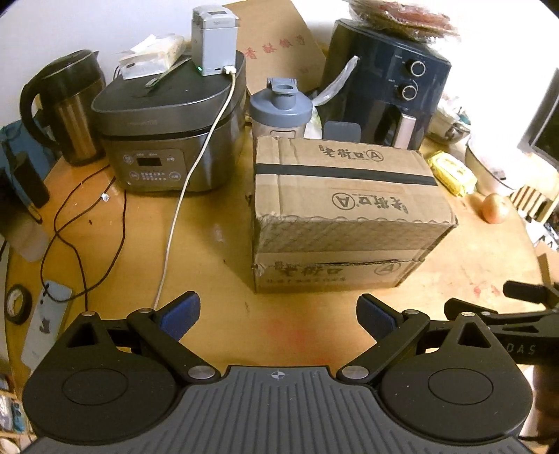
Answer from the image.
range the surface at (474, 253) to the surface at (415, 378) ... 527 millimetres
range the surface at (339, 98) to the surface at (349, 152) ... 256 millimetres
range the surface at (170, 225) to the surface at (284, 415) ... 400 millimetres
